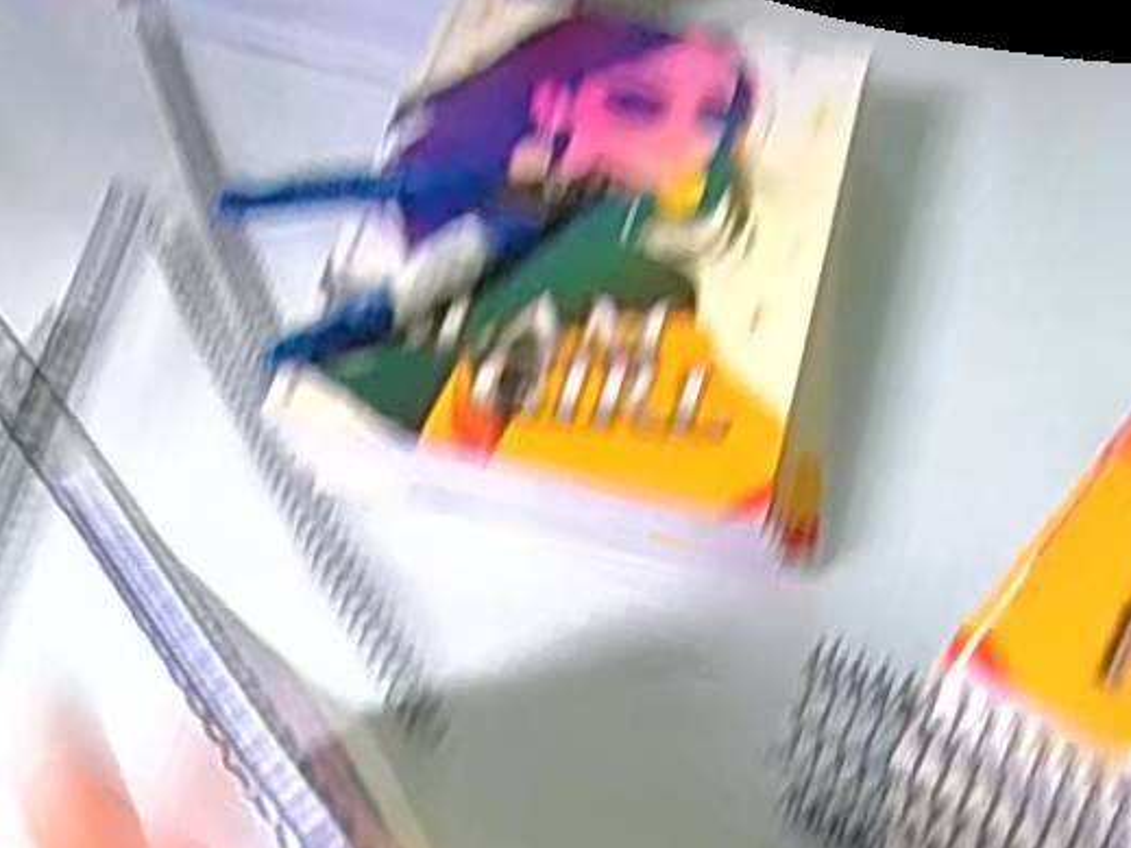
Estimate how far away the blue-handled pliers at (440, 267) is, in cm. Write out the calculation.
Edge pixels: (216, 206), (609, 183)
Actual size across the view ≈ 11.9 cm
Size in the image = √((609 − 216)² + (206 − 183)²) = 394 px
Focal length ≈ 1400 px
Distance from the camera = focal length × actual size ÷ size in the image = 1400 × 11.9 ÷ 394 = 42.3 cm
